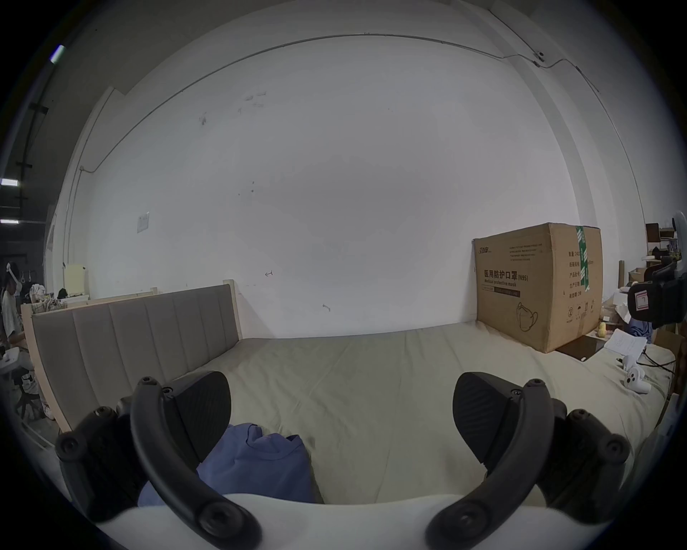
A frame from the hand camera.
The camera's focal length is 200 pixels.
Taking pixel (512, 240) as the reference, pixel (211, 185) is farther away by 18.7 in.
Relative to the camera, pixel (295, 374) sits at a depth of 27.4 in.
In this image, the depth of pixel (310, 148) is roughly 44.2 in.
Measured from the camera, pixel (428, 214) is 43.1 in away.
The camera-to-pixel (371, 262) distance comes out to 44.6 in.
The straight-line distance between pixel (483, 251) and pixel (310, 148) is 48.1 in.
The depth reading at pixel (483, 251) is 38.4 in.
